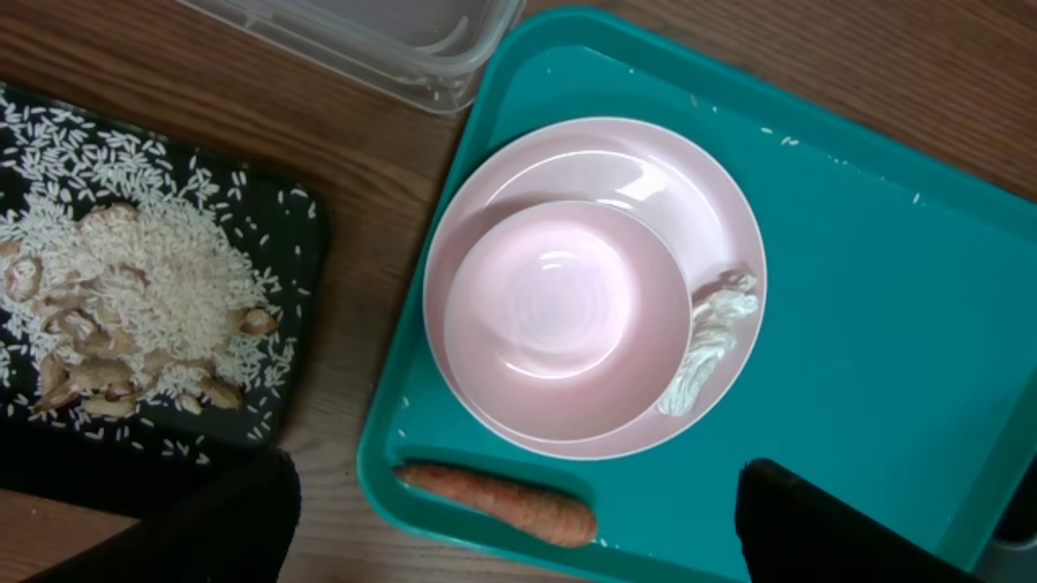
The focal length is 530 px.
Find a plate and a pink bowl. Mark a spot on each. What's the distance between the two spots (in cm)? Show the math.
Plate: pixel (618, 162), depth ~ 27.5 cm
Pink bowl: pixel (567, 331), depth ~ 29.5 cm
Gap in the image plane ~ 9.3 cm
Depth gap = 29.5 - 27.5 = 2.0 cm
Distance = sqrt(gap in the image plane**2 + depth gap**2) = sqrt(9.3**2 + 2.0**2) = 9.5 cm
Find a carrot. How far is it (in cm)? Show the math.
Pixel: (548, 515)
Edge pixels: (399, 466), (595, 532)
Span in the image = sqrt((595 - 399)**2 + (532 - 466)**2) = 207 px
Physical span ~ 12.1 cm
Depth = focal length * physical span / span in the image = 530 * 12.1 / 207 = 31.0 cm
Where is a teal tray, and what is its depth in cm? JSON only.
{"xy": [880, 397], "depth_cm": 33.5}
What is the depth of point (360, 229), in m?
0.28
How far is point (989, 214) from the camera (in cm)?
31.3
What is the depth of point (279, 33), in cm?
25.6
